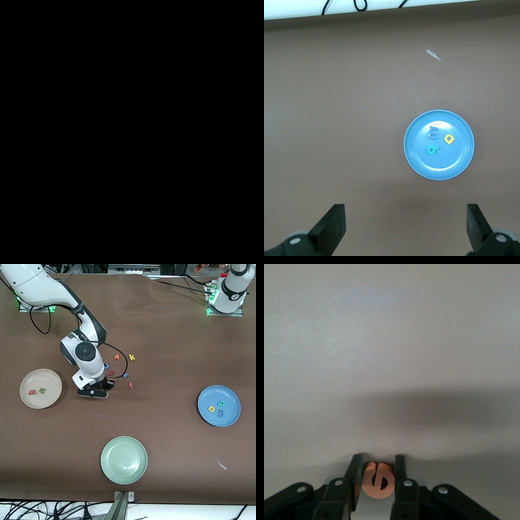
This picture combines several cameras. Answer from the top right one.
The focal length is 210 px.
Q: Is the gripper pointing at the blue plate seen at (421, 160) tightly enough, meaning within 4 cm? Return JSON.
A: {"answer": false}
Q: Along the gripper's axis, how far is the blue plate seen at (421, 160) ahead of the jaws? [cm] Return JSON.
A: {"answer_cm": 43.0}
